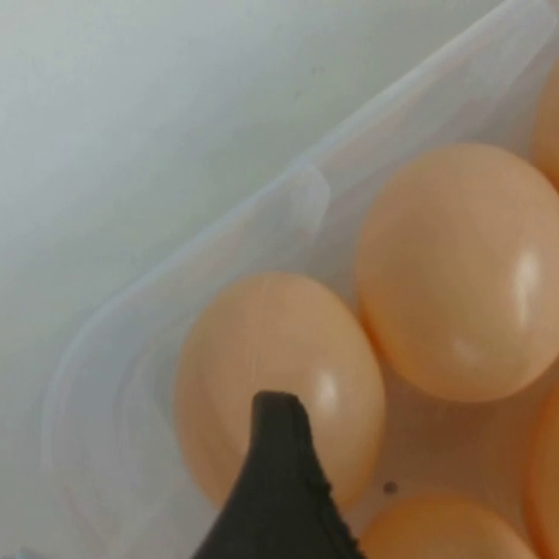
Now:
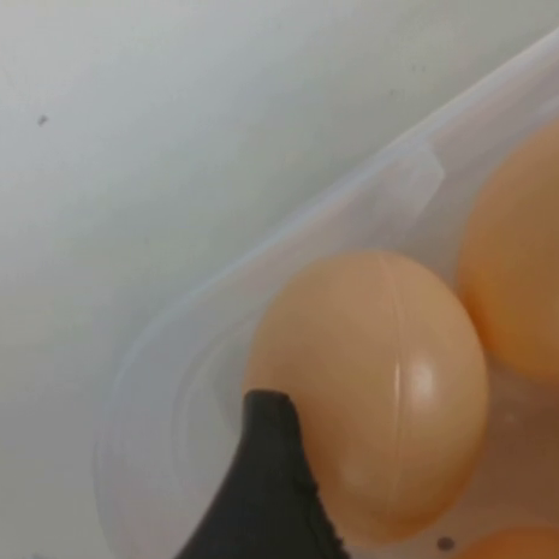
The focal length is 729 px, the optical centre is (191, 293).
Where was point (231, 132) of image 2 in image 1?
[153, 149]
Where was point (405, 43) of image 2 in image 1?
[298, 57]
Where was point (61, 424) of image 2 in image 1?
[24, 433]
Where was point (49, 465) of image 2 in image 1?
[17, 472]
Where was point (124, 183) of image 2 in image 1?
[60, 203]
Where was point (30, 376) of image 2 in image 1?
out of view
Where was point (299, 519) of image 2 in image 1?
on the gripper
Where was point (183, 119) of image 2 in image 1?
[108, 140]
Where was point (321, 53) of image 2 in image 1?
[226, 71]
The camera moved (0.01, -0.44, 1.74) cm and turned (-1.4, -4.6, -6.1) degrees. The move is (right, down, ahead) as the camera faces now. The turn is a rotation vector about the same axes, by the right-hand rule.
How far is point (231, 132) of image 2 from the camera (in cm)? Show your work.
Same point in image 1: (153, 149)
Lens distortion: small
Without the rotation = (153, 149) rotated by (1.4, 4.6, 6.1) degrees = (228, 130)
Parallax in x = 228 - 231 = -3 px, too small to triangulate
Depth by eye ≈ 18.9 cm
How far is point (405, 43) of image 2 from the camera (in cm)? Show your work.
Same point in image 1: (298, 57)
Lens distortion: small
Without the rotation = (298, 57) rotated by (1.4, 4.6, 6.1) degrees = (386, 49)
Parallax in x = 386 - 405 = -19 px
Pixels from centre = 386 - 191 = 195 px
Depth = (focal length · move right - pixels from centre · move ahead) / parallax = (729 · 0.01 - 195 · 1.74) / (-19) = (7.29 - 339.3) / (-19) = -332.01 / (-19) = 17.5 cm
